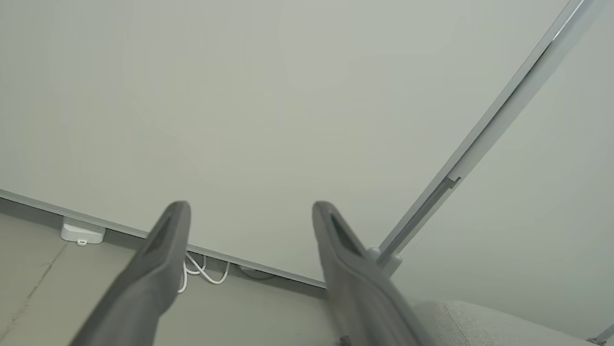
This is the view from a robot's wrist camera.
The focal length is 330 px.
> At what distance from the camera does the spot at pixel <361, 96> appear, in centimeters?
70.5
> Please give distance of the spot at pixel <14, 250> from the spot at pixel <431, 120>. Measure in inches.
36.9
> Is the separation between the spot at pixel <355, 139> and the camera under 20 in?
no
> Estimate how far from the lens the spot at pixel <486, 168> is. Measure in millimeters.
868
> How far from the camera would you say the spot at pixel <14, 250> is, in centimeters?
59.0
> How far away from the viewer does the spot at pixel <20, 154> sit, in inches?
23.1
